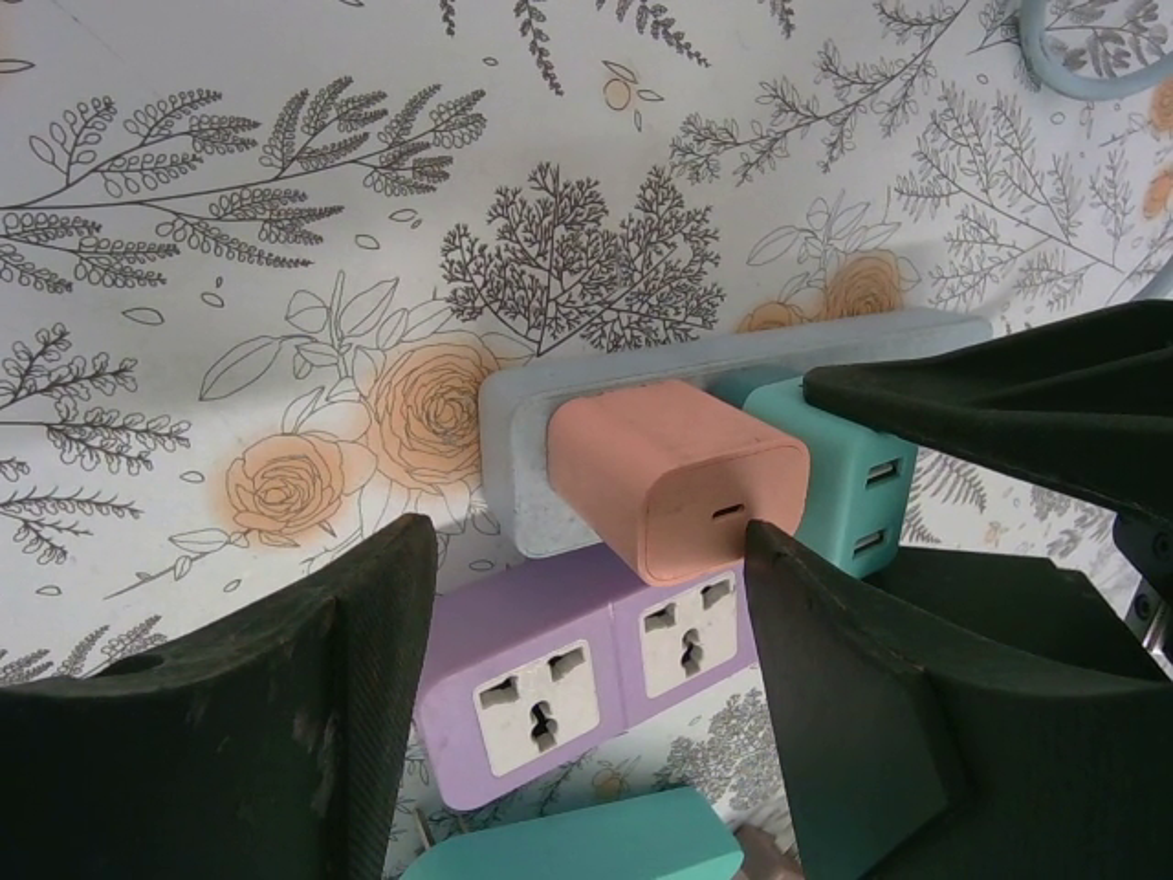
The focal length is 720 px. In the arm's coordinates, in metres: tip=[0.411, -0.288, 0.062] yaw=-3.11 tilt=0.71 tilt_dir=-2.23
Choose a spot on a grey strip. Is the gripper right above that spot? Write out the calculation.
Grey strip: at (532, 466)
Going straight down, the gripper lands at: (585, 531)
Gap right in the picture ~ 0.000 m
Gap up in the picture ~ 0.005 m
Picture right, in the arm's axes = (cos(yaw), sin(yaw)) = (cos(-3.11), sin(-3.11)) = (-1.000, -0.032)
Picture up, in the arm's axes = (-sin(yaw), cos(yaw)) = (0.032, -1.000)
Move = gap right * picture right + gap up * picture up = 0.000 * (-1.000, -0.032) + 0.005 * (0.032, -1.000) = (0.000, -0.005) m
Target = tip + move = (0.411, -0.288) + (0.000, -0.005) = (0.411, -0.293) m
Length of the move = sqrt(0.000**2 + (-0.005)**2) = 0.005 m
Lined up (within 0.02 m)? 0.005 < 0.02, so yes
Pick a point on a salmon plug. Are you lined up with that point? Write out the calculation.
Salmon plug: at (677, 481)
Going straight down, the gripper lands at: (585, 531)
Gap right in the picture ~ 0.011 m
Gap up in the picture ~ 0.016 m
Picture right, in the arm's axes = (cos(yaw), sin(yaw)) = (cos(-3.11), sin(-3.11)) = (-1.000, -0.032)
Picture up, in the arm's axes = (-sin(yaw), cos(yaw)) = (0.032, -1.000)
Move = gap right * picture right + gap up * picture up = 0.011 * (-1.000, -0.032) + 0.016 * (0.032, -1.000) = (-0.010, -0.016) m
Target = tip + move = (0.411, -0.288) + (-0.010, -0.016) = (0.401, -0.304) m
Length of the move = sqrt((-0.010)**2 + (-0.016)**2) = 0.019 m
Lined up (within 0.02 m)? 0.019 < 0.02, so yes
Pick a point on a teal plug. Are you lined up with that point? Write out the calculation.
Teal plug: at (834, 486)
Going straight down, the gripper lands at: (585, 531)
Gap right in the picture ~ 0.051 m
Gap up in the picture ~ 0.006 m
Picture right, in the arm's axes = (cos(yaw), sin(yaw)) = (cos(-3.11), sin(-3.11)) = (-1.000, -0.032)
Picture up, in the arm's axes = (-sin(yaw), cos(yaw)) = (0.032, -1.000)
Move = gap right * picture right + gap up * picture up = 0.051 * (-1.000, -0.032) + 0.006 * (0.032, -1.000) = (-0.051, -0.008) m
Target = tip + move = (0.411, -0.288) + (-0.051, -0.008) = (0.360, -0.296) m
Length of the move = sqrt((-0.051)**2 + (-0.008)**2) = 0.052 m
Lined up (within 0.02 m)? 0.052 >= 0.02, so no
